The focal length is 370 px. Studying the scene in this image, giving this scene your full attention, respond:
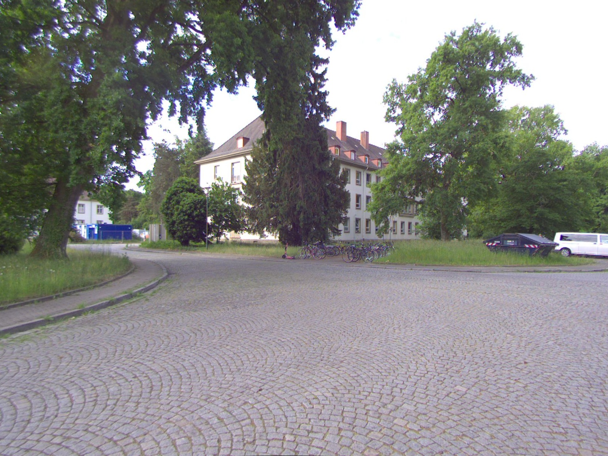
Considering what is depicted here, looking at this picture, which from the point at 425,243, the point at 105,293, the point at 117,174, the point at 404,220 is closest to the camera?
the point at 105,293

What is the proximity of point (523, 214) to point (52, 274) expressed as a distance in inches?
1965

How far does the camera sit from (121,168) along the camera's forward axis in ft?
38.7

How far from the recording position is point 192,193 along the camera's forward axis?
3471 centimetres

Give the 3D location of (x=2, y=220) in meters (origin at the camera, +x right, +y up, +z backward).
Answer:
(-13.96, 0.36, -16.71)

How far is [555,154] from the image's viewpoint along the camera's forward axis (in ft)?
177

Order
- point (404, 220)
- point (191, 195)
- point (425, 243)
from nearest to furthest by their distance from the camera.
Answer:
point (425, 243)
point (191, 195)
point (404, 220)

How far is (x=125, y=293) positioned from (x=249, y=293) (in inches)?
124

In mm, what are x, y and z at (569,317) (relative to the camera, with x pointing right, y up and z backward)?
(4679, -1515, -6823)

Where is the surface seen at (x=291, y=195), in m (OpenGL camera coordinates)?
(-1.09, 2.55, -30.62)

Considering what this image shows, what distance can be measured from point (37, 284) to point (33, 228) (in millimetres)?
12741

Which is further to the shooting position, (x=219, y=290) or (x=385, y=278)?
(x=385, y=278)

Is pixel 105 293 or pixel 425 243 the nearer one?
pixel 105 293

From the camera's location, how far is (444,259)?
20494mm

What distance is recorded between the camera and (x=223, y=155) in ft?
169

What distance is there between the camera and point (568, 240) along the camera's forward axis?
104 ft

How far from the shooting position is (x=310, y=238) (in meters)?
30.8

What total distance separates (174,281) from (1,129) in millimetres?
11429

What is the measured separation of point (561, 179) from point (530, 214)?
1346 cm

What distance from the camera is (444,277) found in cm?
1243

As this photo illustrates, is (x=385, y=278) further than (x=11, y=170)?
No

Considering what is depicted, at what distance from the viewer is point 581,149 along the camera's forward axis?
52.1 m

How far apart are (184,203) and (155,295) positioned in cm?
2623
